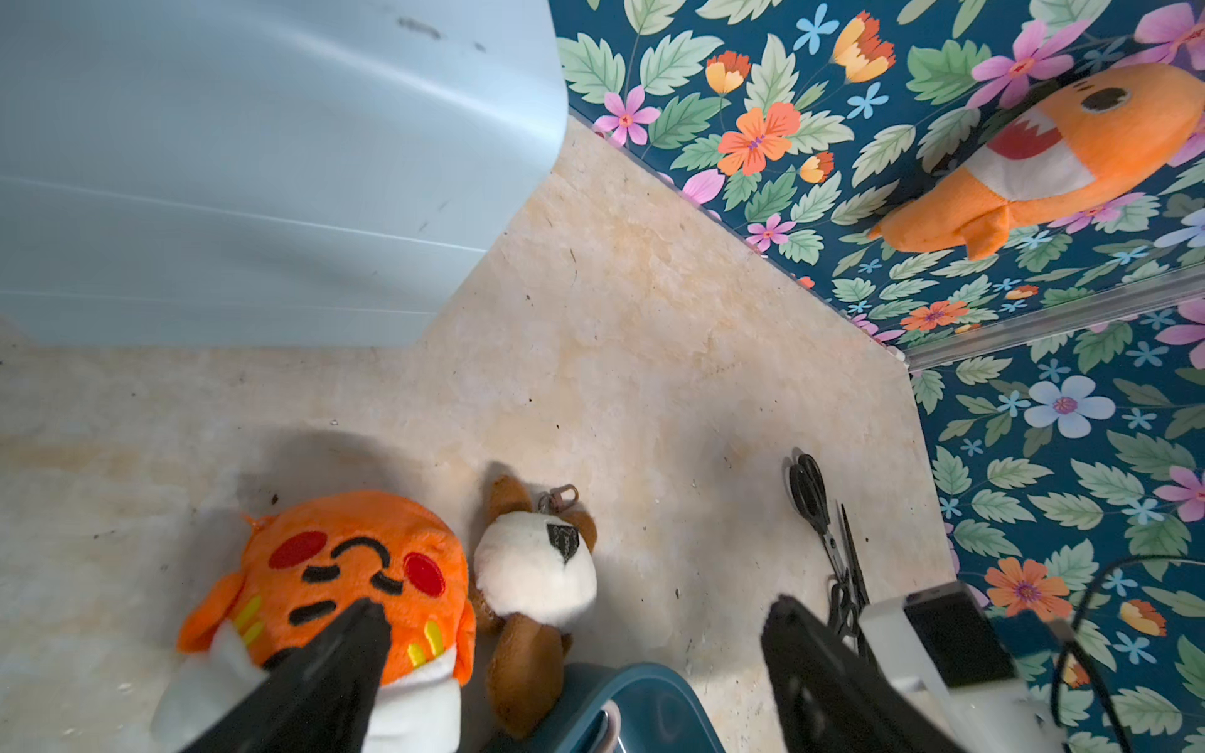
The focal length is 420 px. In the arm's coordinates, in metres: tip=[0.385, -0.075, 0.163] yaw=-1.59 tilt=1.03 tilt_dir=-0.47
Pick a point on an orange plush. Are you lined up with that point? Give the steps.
Orange plush: pixel (353, 554)
Where the gripper would land if lowered vertically: (405, 594)
Offset right in the image ≈ -0.034 m
Offset up in the image ≈ 0.014 m
Image right, in the arm's axes = (cos(yaw), sin(yaw)) = (cos(-1.59), sin(-1.59)) = (-0.019, -1.000)
Image up, in the arm's axes = (-sin(yaw), cos(yaw)) = (1.000, -0.019)
Move = offset right × image right + offset up × image up = -0.034 × (-0.019, -1.000) + 0.014 × (1.000, -0.019) = (0.015, 0.034) m
New position = tip + move = (0.385, -0.075) + (0.015, 0.034) = (0.400, -0.041) m
Distance to move = √(0.015² + 0.034²) = 0.037 m
Lined up (within 0.02 m)? 0.037 ≥ 0.02, so no
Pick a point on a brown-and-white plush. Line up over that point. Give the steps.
Brown-and-white plush: pixel (533, 568)
Where the gripper would land if lowered vertically: (405, 594)
Offset right in the image ≈ 0.049 m
Offset up in the image ≈ 0.011 m
Image right, in the arm's axes = (cos(yaw), sin(yaw)) = (cos(-1.59), sin(-1.59)) = (-0.019, -1.000)
Image up, in the arm's axes = (-sin(yaw), cos(yaw)) = (1.000, -0.019)
Move = offset right × image right + offset up × image up = 0.049 × (-0.019, -1.000) + 0.011 × (1.000, -0.019) = (0.010, -0.049) m
New position = tip + move = (0.385, -0.075) + (0.010, -0.049) = (0.395, -0.124) m
Distance to move = √(0.010² + (-0.049)²) = 0.050 m
Lined up before the move (within 0.02 m)? 0.050 ≥ 0.02, so no
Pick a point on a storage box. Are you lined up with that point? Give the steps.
Storage box: pixel (651, 691)
Where the gripper would land if lowered vertically: (405, 594)
Offset right in the image ≈ 0.112 m
Offset up in the image ≈ -0.043 m
Image right, in the arm's axes = (cos(yaw), sin(yaw)) = (cos(-1.59), sin(-1.59)) = (-0.019, -1.000)
Image up, in the arm's axes = (-sin(yaw), cos(yaw)) = (1.000, -0.019)
Move = offset right × image right + offset up × image up = 0.112 × (-0.019, -1.000) + (-0.043) × (1.000, -0.019) = (-0.045, -0.111) m
New position = tip + move = (0.385, -0.075) + (-0.045, -0.111) = (0.340, -0.186) m
Distance to move = √((-0.045)² + (-0.111)²) = 0.120 m
Lined up (within 0.02 m)? 0.120 ≥ 0.02, so no
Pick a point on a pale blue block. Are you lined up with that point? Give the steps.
Pale blue block: pixel (262, 162)
Where the gripper would land if lowered vertically: (405, 594)
Offset right in the image ≈ -0.082 m
Offset up in the image ≈ 0.089 m
Image right, in the arm's axes = (cos(yaw), sin(yaw)) = (cos(-1.59), sin(-1.59)) = (-0.019, -1.000)
Image up, in the arm's axes = (-sin(yaw), cos(yaw)) = (1.000, -0.019)
Move = offset right × image right + offset up × image up = -0.082 × (-0.019, -1.000) + 0.089 × (1.000, -0.019) = (0.091, 0.080) m
New position = tip + move = (0.385, -0.075) + (0.091, 0.080) = (0.476, 0.005) m
Distance to move = √(0.091² + 0.080²) = 0.121 m
Lined up (within 0.02 m)? 0.121 ≥ 0.02, so no
